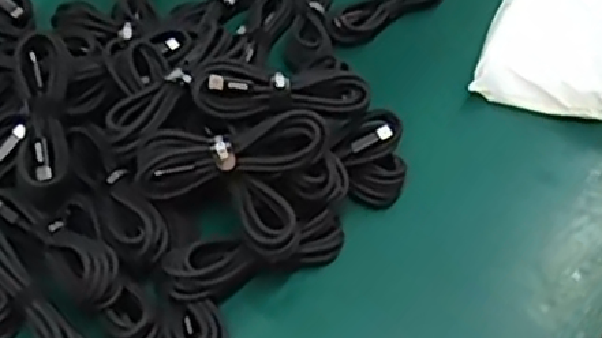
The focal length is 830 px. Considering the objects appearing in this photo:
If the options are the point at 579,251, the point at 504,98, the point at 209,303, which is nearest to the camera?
the point at 209,303

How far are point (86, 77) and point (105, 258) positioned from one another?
0.148 metres

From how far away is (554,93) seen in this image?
0.568 meters

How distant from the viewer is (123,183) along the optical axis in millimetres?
486

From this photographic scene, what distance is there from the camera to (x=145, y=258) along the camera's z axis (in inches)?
18.29

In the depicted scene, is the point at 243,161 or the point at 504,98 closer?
the point at 243,161

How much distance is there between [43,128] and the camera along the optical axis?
19.30 inches

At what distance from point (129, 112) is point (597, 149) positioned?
1.036 ft

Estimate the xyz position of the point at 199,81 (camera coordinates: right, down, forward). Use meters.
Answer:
(-0.059, -0.052, 0.487)

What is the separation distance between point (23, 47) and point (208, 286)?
18.9 cm

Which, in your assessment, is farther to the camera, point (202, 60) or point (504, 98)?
point (504, 98)

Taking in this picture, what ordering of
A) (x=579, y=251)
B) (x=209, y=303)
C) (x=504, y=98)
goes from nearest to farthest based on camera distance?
(x=209, y=303) < (x=579, y=251) < (x=504, y=98)

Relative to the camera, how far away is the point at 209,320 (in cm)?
44.5

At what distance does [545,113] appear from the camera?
57.5 centimetres

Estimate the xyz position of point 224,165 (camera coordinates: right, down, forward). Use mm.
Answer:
(-43, -2, 470)

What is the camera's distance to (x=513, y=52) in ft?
1.932

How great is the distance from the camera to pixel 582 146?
569 mm

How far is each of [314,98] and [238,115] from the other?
0.047 metres

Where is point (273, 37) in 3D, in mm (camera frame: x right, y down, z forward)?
(-20, -96, 602)

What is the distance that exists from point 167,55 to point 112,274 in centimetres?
17.8

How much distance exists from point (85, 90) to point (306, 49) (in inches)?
6.30

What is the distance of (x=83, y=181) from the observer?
49.8 cm

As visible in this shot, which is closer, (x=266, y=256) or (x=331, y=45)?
(x=266, y=256)
